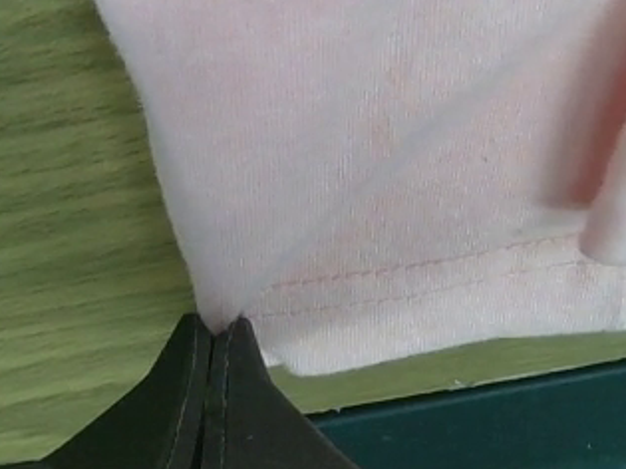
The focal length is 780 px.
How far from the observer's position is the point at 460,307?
6.25 inches

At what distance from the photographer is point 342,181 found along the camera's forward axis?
0.135m

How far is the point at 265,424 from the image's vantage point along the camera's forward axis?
9.1 centimetres

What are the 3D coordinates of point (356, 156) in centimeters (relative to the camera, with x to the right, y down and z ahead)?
(0.7, -1.3, 13.2)

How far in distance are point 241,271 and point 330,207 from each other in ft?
0.065

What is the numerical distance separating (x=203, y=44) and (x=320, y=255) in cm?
4.9

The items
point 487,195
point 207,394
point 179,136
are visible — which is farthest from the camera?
point 487,195

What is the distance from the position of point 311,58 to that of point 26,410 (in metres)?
0.104

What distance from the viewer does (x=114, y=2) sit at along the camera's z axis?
10.7cm

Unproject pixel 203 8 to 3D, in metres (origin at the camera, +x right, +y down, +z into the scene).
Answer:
(-0.016, -0.032, 0.110)

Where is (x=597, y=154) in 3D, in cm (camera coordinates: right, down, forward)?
(4.9, -1.4, 13.9)

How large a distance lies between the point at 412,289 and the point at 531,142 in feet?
0.124

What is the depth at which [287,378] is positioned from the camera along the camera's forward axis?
17.4 cm

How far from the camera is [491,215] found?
0.146 m

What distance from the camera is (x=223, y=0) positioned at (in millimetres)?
110

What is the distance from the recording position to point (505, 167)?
139mm

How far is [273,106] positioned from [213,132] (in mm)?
10

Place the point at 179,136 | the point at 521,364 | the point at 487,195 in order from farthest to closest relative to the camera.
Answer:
the point at 521,364 > the point at 487,195 > the point at 179,136

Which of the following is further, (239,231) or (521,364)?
(521,364)

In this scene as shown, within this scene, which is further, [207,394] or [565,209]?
[565,209]

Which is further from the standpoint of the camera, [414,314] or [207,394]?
[414,314]

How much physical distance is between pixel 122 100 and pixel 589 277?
0.319 feet

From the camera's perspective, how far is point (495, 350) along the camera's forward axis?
0.178 meters
